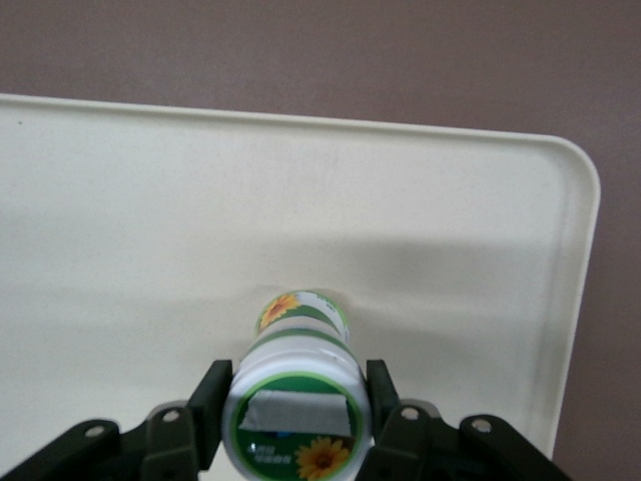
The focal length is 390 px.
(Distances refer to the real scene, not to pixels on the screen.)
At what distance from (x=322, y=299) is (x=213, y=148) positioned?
0.104 m

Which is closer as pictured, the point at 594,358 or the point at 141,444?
the point at 141,444

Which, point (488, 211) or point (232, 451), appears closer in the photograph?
point (232, 451)

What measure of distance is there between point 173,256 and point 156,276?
1.6 cm

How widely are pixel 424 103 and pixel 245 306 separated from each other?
0.513 feet

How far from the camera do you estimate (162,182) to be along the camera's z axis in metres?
0.221

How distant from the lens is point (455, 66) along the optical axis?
8.42 inches

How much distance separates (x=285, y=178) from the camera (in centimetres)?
22.1

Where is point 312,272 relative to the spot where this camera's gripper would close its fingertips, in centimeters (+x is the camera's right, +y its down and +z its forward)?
(0.3, -3.5, 7.4)

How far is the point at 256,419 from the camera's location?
5.22 inches

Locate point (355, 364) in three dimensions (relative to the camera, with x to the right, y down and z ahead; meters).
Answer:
(0.011, 0.046, 0.144)

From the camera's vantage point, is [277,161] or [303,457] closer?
[303,457]

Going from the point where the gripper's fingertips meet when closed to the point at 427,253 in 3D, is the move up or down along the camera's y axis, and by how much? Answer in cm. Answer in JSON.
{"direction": "up", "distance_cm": 4.6}

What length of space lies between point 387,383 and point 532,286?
0.151 m

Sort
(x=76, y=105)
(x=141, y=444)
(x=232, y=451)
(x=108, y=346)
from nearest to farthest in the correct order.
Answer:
1. (x=141, y=444)
2. (x=232, y=451)
3. (x=76, y=105)
4. (x=108, y=346)

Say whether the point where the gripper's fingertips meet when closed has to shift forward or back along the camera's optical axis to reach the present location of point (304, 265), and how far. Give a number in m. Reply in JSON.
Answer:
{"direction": "forward", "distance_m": 0.074}

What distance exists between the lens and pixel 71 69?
21.2 cm

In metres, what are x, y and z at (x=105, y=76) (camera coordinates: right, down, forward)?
(-0.122, -0.092, 0.213)

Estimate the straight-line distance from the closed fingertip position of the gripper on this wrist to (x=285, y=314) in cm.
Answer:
3.4

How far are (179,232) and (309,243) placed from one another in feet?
0.250

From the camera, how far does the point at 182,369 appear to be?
0.238 meters

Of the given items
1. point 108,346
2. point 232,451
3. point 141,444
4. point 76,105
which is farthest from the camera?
point 108,346

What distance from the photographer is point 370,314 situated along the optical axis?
0.766 ft

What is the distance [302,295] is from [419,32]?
0.515 feet

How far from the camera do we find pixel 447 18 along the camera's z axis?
210 mm

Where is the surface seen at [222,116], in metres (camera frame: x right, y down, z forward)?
(-0.057, -0.069, 0.214)

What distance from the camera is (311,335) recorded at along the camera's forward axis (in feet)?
0.489
